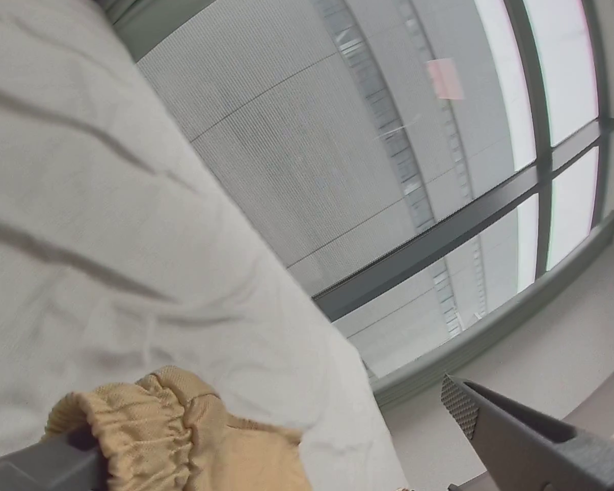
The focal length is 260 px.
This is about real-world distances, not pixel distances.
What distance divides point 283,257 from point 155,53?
1.011 metres

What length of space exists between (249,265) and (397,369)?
1.542 meters

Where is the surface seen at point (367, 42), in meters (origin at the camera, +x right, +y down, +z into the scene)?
(0.232, -0.809, 0.876)

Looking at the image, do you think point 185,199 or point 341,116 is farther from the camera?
point 341,116

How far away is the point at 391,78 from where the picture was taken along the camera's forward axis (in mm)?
962

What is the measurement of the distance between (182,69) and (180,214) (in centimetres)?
67.5

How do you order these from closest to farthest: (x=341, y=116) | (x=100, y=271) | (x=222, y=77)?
(x=100, y=271), (x=222, y=77), (x=341, y=116)

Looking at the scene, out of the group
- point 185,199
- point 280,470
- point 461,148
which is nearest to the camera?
point 280,470

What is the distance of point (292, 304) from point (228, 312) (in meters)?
0.443

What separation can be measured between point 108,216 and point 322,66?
943mm

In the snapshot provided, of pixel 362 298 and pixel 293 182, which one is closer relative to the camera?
pixel 293 182

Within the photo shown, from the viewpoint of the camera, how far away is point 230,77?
85.1 centimetres

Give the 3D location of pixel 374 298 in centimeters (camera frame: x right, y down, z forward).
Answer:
(35.3, 27.4, 132.8)

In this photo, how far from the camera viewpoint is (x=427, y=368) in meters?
1.647

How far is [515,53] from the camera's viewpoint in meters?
0.951

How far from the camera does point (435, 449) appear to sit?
56.53 inches

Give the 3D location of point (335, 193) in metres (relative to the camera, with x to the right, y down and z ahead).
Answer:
(0.128, -0.233, 1.166)

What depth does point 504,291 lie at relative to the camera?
167.5 centimetres

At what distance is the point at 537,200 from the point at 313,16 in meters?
1.746

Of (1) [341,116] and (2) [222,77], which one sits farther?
(1) [341,116]

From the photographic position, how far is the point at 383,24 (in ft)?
2.772

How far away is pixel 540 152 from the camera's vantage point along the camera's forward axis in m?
1.247

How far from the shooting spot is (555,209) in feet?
4.844
